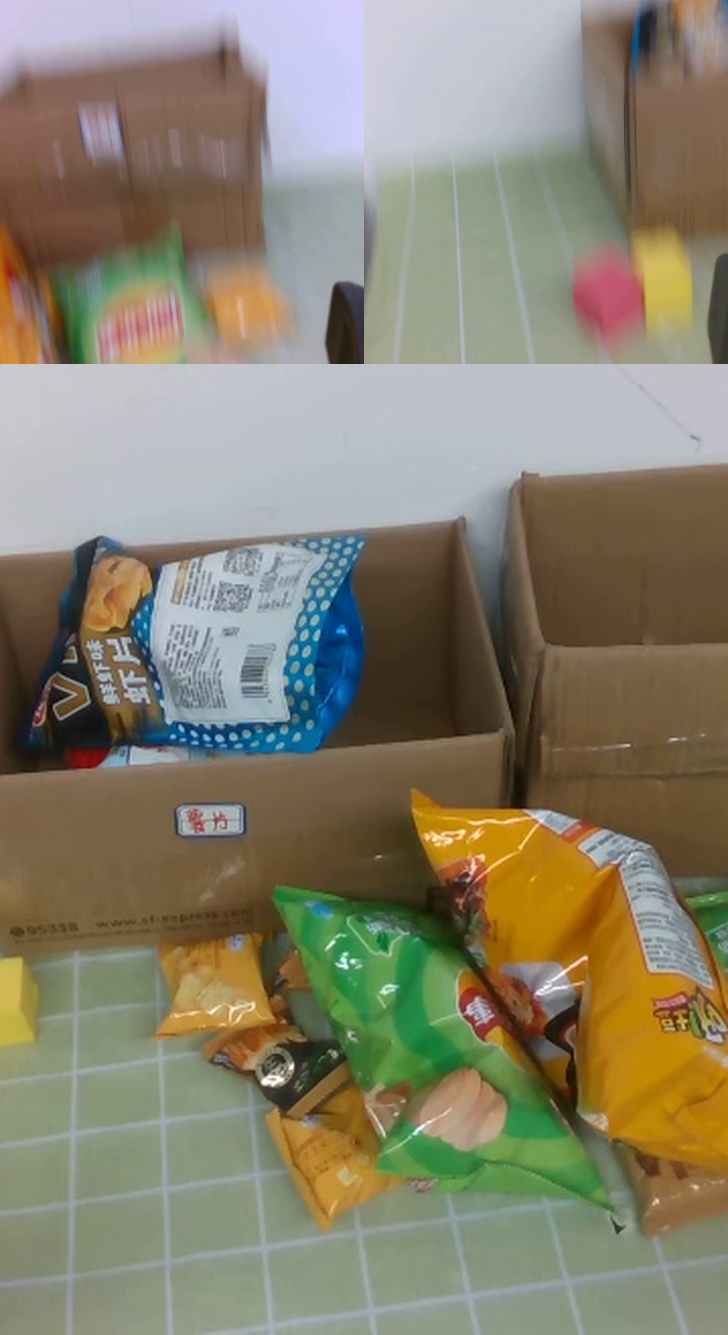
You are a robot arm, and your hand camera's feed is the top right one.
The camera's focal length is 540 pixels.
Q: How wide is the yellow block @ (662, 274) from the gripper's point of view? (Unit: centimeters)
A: 3.8 centimeters
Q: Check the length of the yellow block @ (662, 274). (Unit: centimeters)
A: 8.6 centimeters
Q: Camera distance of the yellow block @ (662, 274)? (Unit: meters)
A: 0.405 meters
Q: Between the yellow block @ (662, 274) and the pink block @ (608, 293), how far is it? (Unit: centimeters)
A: 4.5 centimeters
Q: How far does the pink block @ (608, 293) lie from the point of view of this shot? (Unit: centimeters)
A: 39.3 centimeters
